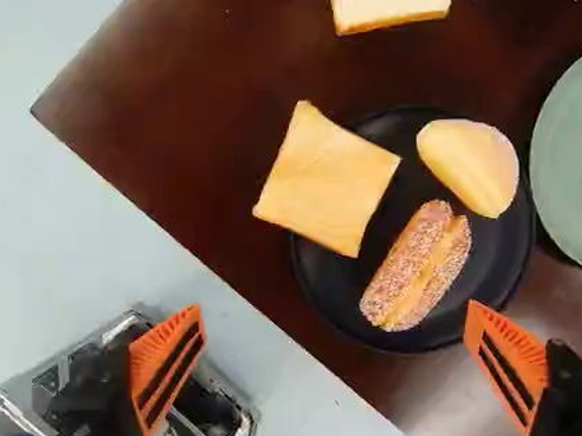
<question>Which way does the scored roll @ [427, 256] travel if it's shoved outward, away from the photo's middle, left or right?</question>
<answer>Right.</answer>
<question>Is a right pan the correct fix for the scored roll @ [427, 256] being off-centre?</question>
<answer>Yes.</answer>
